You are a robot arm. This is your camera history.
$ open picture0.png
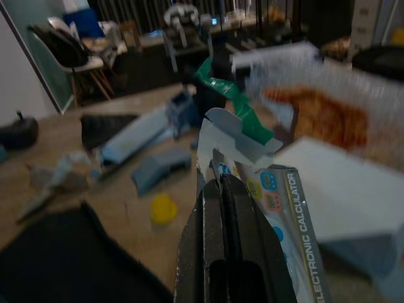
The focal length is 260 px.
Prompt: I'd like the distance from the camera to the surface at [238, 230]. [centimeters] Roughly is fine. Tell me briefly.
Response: Looks like 7 cm.

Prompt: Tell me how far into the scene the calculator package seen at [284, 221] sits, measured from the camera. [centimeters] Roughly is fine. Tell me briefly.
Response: 13 cm from the camera.

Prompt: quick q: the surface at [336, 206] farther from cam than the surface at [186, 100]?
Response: No

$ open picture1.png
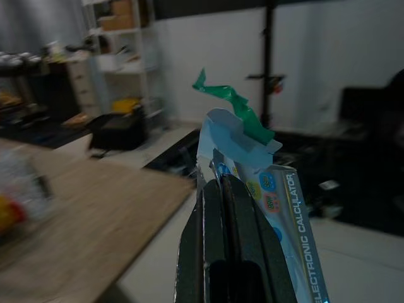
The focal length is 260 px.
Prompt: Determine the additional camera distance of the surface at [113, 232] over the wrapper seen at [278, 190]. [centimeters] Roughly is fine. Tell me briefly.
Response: By about 16 cm.

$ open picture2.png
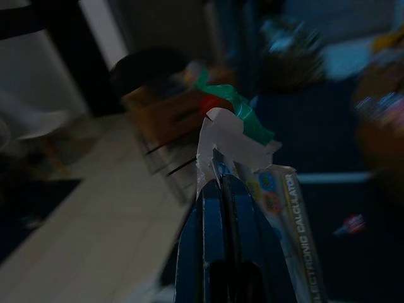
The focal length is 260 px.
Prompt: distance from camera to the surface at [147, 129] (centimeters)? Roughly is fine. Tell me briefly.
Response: 102 cm from the camera.

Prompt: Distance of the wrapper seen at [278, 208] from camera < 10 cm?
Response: No

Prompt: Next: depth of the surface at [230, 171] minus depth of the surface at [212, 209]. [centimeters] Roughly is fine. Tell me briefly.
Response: About 5 cm.

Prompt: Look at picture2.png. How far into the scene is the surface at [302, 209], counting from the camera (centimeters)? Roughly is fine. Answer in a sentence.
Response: It's 14 cm away.

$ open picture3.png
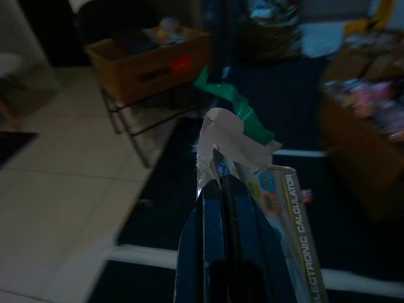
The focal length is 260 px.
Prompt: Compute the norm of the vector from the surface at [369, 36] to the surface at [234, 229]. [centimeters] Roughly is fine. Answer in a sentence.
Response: They're about 154 cm apart.

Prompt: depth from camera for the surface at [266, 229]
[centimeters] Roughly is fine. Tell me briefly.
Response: Close to 8 cm.

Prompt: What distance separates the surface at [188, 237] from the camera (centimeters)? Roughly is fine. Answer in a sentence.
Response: It's 8 cm away.

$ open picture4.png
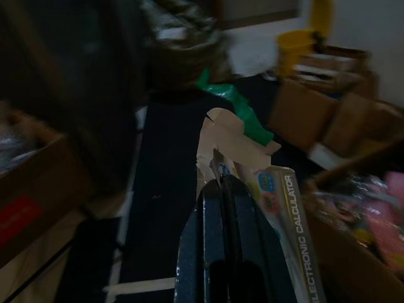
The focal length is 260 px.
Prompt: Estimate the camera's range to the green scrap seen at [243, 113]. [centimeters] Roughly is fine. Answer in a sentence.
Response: The green scrap seen at [243, 113] sits about 15 cm away.

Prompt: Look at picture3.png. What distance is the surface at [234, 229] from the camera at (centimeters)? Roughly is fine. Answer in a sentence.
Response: I'd say 8 cm.

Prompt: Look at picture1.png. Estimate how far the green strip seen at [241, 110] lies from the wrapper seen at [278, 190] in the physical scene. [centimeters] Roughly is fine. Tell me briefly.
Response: Estimated: 5 cm.

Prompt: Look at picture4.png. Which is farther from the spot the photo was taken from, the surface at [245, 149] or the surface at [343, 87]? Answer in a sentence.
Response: That's the surface at [343, 87].

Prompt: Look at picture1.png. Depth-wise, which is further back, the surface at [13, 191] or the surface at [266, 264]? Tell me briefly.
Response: Probably the surface at [13, 191].

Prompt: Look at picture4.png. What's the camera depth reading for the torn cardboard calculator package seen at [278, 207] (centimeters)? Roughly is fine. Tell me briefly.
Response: About 13 cm from the camera.

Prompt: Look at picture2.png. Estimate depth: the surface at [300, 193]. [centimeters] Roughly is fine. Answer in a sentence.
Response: It's about 14 cm away.

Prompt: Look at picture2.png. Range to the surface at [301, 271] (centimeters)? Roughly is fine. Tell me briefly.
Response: Approximately 13 cm.

